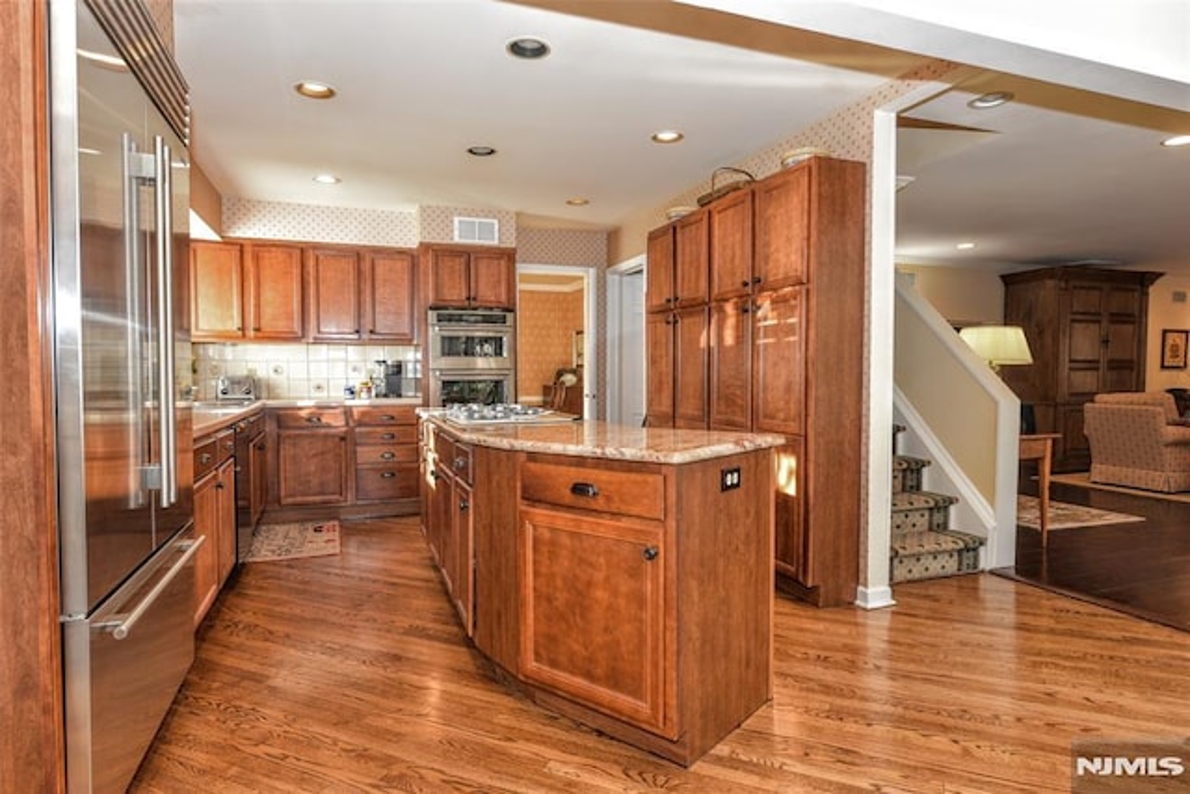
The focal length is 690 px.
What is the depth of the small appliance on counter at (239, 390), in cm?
542.2
